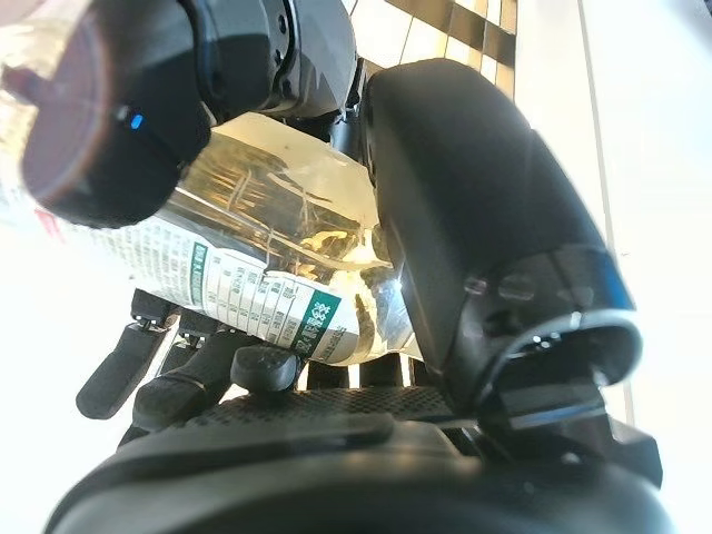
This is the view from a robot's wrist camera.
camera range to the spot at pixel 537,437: 0.048 m.
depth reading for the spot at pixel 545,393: 0.049 m.
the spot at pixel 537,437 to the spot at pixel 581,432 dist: 0.006 m.
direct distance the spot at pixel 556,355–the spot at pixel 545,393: 0.006 m.
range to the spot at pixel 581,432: 0.047 m.
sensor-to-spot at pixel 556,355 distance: 0.048 m.
